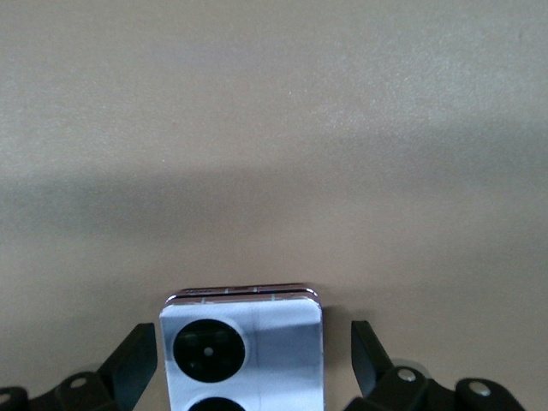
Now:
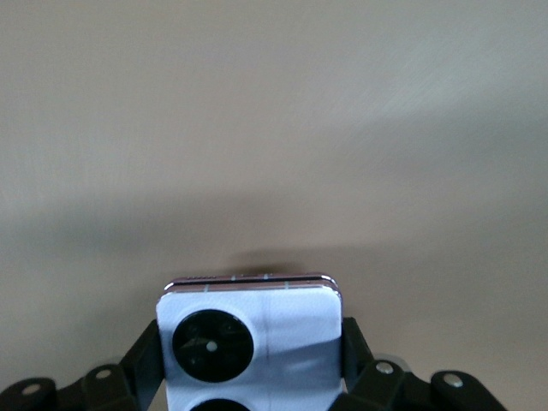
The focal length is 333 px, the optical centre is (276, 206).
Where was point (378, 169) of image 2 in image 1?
[463, 91]
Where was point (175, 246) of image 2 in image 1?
[206, 155]
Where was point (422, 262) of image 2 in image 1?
[496, 212]
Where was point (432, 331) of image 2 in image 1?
[493, 296]
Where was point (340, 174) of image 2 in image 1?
[417, 91]
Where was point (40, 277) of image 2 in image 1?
[38, 175]
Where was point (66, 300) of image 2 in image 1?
[66, 207]
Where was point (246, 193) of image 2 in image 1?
[301, 99]
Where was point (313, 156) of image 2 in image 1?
[389, 64]
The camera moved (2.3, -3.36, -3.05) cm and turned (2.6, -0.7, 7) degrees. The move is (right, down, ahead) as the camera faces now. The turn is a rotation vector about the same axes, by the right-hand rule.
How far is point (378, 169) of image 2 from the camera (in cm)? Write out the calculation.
Match in image 1: (463, 91)
Lens distortion: small
Without the rotation = (463, 91) rotated by (-2.6, 0.7, -7) degrees = (451, 85)
Shift in y = 85 - 169 = -84 px
Pixels from centre = 85 - 206 = -121 px
Depth = (focal length · move down - pixels from centre · move ahead) / shift = (333 · (-3.36) - (-121) · (-3.05)) / (-84) = (-1118.88 - 369.05) / (-84) = -1487.93 / (-84) = 17.7 cm
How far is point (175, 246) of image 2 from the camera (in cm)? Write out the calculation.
Match in image 1: (206, 155)
Lens distortion: small
Without the rotation = (206, 155) rotated by (-2.6, 0.7, -7) degrees = (206, 179)
Shift in y = 179 - 246 = -67 px
Pixels from centre = 179 - 206 = -27 px
Depth = (focal length · move down - pixels from centre · move ahead) / shift = (333 · (-3.36) - (-27) · (-3.05)) / (-67) = (-1118.88 - 82.35) / (-67) = -1201.23 / (-67) = 17.9 cm
